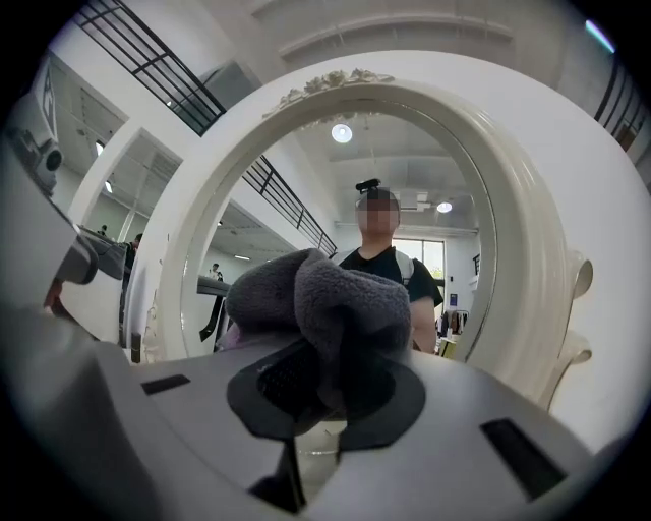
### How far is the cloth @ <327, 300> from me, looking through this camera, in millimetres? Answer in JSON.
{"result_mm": 90}

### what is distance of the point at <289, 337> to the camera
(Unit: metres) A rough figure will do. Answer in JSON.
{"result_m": 0.10}

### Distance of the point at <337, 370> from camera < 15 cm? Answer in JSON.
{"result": true}

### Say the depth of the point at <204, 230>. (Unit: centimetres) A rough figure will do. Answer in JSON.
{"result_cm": 28}

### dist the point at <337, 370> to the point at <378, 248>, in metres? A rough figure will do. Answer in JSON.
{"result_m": 0.56}

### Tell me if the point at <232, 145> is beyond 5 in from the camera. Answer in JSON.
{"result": true}

